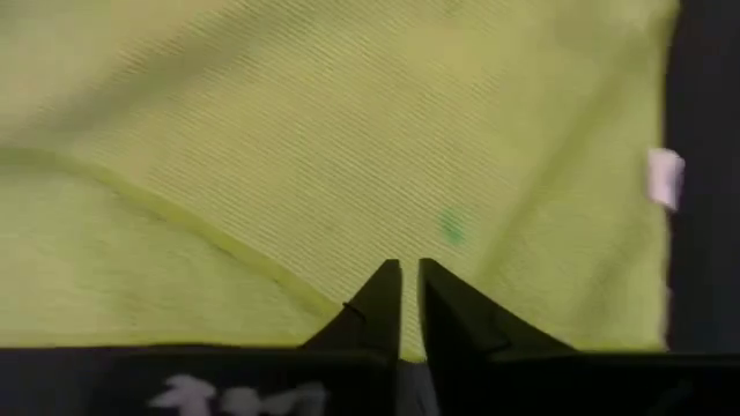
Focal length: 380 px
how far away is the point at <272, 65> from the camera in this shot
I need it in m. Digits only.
0.14
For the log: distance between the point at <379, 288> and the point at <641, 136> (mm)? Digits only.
133
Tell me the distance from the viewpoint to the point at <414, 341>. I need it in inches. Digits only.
6
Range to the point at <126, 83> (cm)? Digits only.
14
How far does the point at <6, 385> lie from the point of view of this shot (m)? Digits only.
0.14
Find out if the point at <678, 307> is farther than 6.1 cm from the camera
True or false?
True
